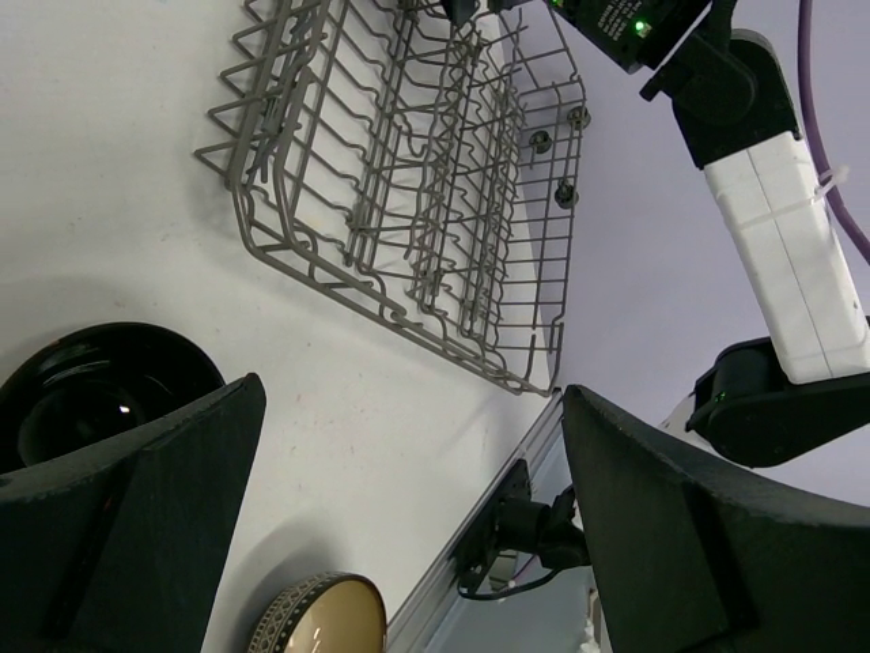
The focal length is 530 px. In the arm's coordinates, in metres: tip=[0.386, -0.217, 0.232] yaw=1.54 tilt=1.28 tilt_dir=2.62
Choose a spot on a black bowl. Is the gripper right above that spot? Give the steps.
Black bowl: pixel (106, 380)
Spot straight below the gripper: (78, 388)
Error right in the picture ≈ 0.013 m
Error up in the picture ≈ 0.004 m
Picture right, in the arm's axes = (cos(yaw), sin(yaw)) = (cos(1.54), sin(1.54)) = (0.031, 1.000)
Picture up, in the arm's axes = (-sin(yaw), cos(yaw)) = (-1.000, 0.031)
Move = error right * picture right + error up * picture up = 0.013 * (0.031, 1.000) + 0.004 * (-1.000, 0.031) = (-0.004, 0.013) m
Goal = tip + move = (0.386, -0.217) + (-0.004, 0.013) = (0.382, -0.204) m
Length of the move = sqrt((-0.004)^2 + 0.013^2) = 0.014 m
Lined up (within 0.02 m)? 0.014 < 0.02, so yes
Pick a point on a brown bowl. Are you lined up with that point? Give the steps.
Brown bowl: pixel (331, 612)
Spot straight below the gripper: (78, 388)
Error right in the picture ≈ 0.187 m
Error up in the picture ≈ -0.162 m
Picture right, in the arm's axes = (cos(yaw), sin(yaw)) = (cos(1.54), sin(1.54)) = (0.031, 1.000)
Picture up, in the arm's axes = (-sin(yaw), cos(yaw)) = (-1.000, 0.031)
Move = error right * picture right + error up * picture up = 0.187 * (0.031, 1.000) + (-0.162) * (-1.000, 0.031) = (0.168, 0.182) m
Goal = tip + move = (0.386, -0.217) + (0.168, 0.182) = (0.554, -0.035) m
Length of the move = sqrt(0.168^2 + 0.182^2) = 0.248 m
Lined up (within 0.02 m)? 0.248 >= 0.02, so no
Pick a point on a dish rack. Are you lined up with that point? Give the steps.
Dish rack: pixel (397, 153)
Spot straight below the gripper: (78, 388)
Error right in the picture ≈ 0.266 m
Error up in the picture ≈ 0.229 m
Picture right, in the arm's axes = (cos(yaw), sin(yaw)) = (cos(1.54), sin(1.54)) = (0.031, 1.000)
Picture up, in the arm's axes = (-sin(yaw), cos(yaw)) = (-1.000, 0.031)
Move = error right * picture right + error up * picture up = 0.266 * (0.031, 1.000) + 0.229 * (-1.000, 0.031) = (-0.221, 0.273) m
Goal = tip + move = (0.386, -0.217) + (-0.221, 0.273) = (0.165, 0.056) m
Length of the move = sqrt((-0.221)^2 + 0.273^2) = 0.351 m
Lined up (within 0.02 m)? 0.351 >= 0.02, so no
